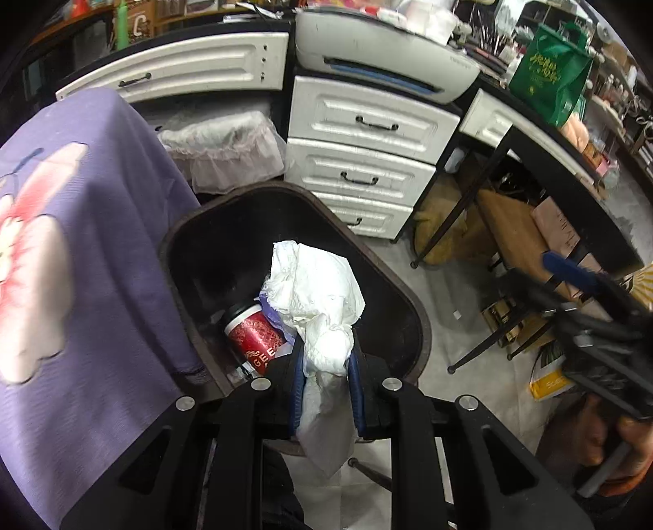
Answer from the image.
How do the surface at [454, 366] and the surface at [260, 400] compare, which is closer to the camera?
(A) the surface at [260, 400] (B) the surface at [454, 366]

(A) the surface at [260, 400]

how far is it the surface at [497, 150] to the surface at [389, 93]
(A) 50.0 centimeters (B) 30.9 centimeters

(B) 30.9 centimeters

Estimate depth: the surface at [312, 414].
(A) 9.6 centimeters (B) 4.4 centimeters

(A) 9.6 centimeters

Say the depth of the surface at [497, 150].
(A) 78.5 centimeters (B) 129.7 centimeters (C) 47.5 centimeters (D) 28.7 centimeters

(C) 47.5 centimeters

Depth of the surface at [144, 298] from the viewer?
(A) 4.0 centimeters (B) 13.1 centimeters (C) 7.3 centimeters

(B) 13.1 centimeters

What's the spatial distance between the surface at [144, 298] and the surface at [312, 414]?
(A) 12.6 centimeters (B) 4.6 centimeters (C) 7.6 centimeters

(A) 12.6 centimeters

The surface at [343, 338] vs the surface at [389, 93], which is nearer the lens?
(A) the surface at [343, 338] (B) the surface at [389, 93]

(A) the surface at [343, 338]

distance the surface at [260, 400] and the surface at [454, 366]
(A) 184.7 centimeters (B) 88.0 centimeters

(B) 88.0 centimeters

